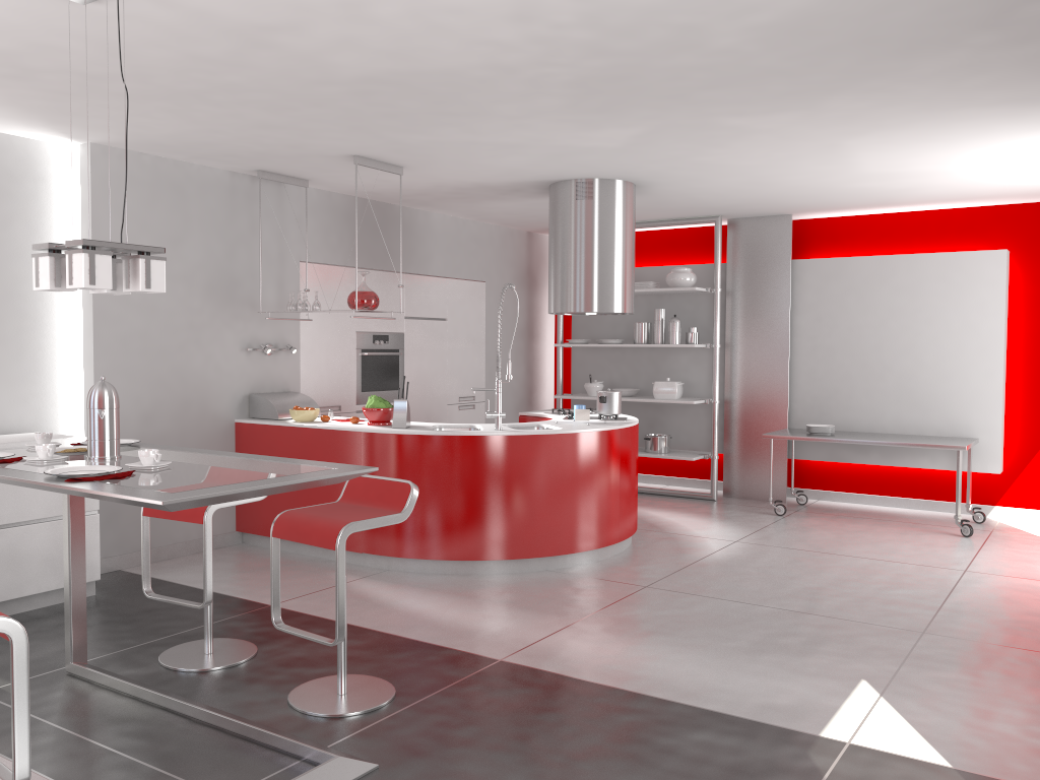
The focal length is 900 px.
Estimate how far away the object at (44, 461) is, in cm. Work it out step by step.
Edge pixels: (24, 460), (67, 457)
Actual size ≈ 14.9 cm
Size in pixels = √((67 - 24)² + (460 - 457)²) = 43 px
Distance = focal length · actual size / size in pixels = 900 · 14.9 / 43 = 311.9 cm
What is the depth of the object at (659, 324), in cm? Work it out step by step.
Edge pixels: (659, 308), (659, 344)
Actual size ≈ 33.9 cm
Size in pixels = 344 - 308 = 36 px
Distance = focal length · actual size / size in pixels = 900 · 33.9 / 36 = 847.5 cm
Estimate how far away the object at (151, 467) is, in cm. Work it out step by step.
Edge pixels: (126, 465), (171, 463)
Actual size ≈ 14.7 cm
Size in pixels = √((171 - 126)² + (465 - 463)²) = 45 px
Distance = focal length · actual size / size in pixels = 900 · 14.7 / 45 = 294.0 cm
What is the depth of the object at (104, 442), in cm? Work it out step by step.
Edge pixels: (86, 445), (139, 442)
Actual size ≈ 20.9 cm
Size in pixels = √((139 - 86)² + (445 - 442)²) = 53 px
Distance = focal length · actual size / size in pixels = 900 · 20.9 / 53 = 354.9 cm
